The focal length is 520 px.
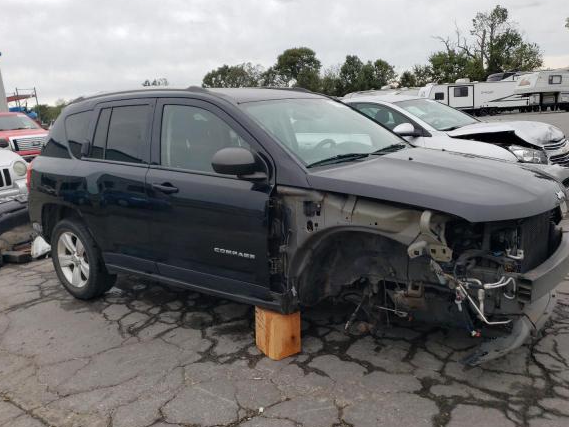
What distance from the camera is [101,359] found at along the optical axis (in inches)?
144

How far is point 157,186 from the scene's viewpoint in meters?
3.80

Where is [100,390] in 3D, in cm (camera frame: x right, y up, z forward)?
(-114, -110, 326)

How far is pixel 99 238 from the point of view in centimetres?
441

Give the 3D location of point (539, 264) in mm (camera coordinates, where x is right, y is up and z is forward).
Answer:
(1555, -311, 3132)

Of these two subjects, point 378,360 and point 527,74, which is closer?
point 378,360

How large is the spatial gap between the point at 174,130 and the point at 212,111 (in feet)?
1.27

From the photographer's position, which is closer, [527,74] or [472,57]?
[527,74]

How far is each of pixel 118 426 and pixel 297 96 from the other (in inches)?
108

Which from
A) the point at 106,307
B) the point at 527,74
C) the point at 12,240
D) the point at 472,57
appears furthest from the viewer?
the point at 472,57

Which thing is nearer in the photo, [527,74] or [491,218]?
[491,218]

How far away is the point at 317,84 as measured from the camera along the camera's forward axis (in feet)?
238

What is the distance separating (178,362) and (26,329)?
1584 millimetres

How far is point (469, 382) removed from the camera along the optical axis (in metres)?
3.06

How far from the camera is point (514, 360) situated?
10.6ft

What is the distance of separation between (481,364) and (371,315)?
74 cm

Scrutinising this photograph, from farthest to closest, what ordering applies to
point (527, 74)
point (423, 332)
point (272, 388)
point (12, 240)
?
point (527, 74) → point (12, 240) → point (423, 332) → point (272, 388)

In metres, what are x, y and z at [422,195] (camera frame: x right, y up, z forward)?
(0.74, 0.10, 2.75)

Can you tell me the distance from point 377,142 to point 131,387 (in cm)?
245

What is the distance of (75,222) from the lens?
468cm

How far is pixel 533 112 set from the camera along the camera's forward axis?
35685 mm

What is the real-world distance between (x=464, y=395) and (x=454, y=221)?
99 centimetres

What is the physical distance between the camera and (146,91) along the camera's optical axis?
164 inches
